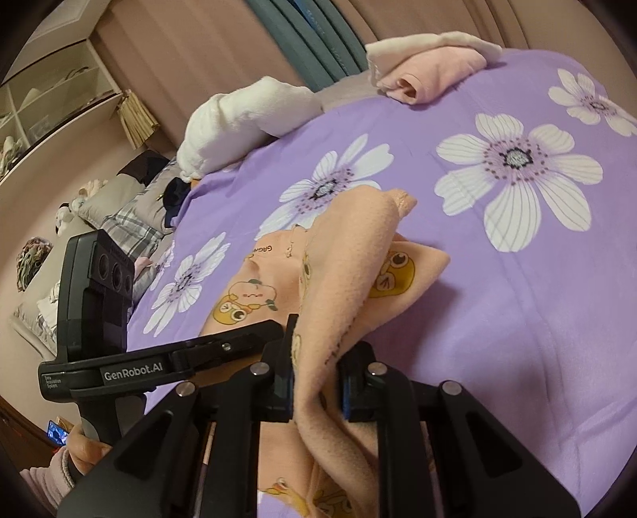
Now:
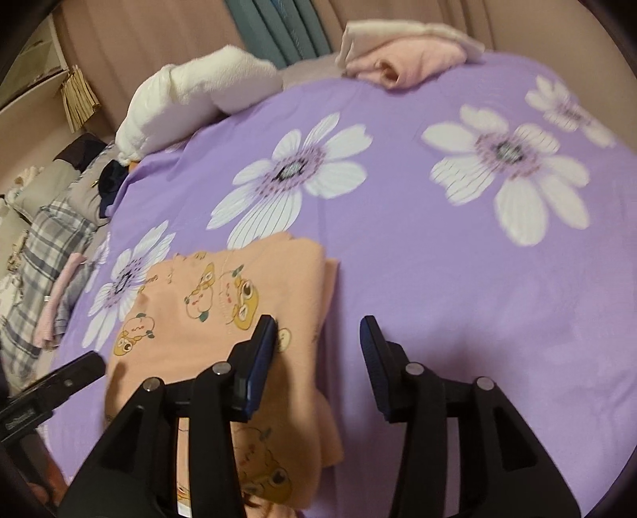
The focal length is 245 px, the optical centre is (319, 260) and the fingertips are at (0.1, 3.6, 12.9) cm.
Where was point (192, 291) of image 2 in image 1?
[244, 288]
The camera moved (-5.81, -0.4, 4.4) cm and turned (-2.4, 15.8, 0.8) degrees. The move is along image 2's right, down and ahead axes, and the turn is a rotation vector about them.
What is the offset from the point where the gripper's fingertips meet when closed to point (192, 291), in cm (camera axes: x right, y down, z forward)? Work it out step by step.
Match in image 1: (244, 288)
Lens distortion: too large to triangulate
Estimated depth ≈ 19.2 cm
Right of the camera ≈ -11.1 cm
Down from the camera ≈ 2.7 cm
Offset = (right, down, depth) - fingertips = (-11.1, 2.7, 19.2) - (0.1, 3.6, 12.9) = (-11.2, -0.9, 6.3) cm
Between the fingers? no
